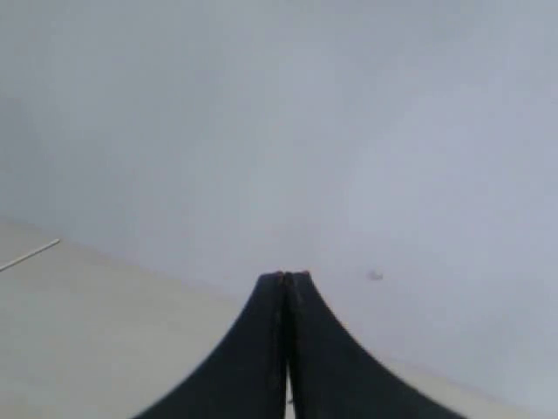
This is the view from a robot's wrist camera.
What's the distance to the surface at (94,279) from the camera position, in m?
0.633 meters.

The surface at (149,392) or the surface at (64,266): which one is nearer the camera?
I'd say the surface at (149,392).

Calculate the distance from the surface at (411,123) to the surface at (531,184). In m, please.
Approximately 0.194 meters.

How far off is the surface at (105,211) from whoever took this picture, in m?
Roughly 0.685 meters.

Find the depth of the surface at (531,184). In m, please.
The surface at (531,184) sits about 0.621 meters away.

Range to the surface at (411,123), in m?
Maybe 0.612 meters.

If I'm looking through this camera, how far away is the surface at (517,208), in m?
The depth is 0.633 meters.

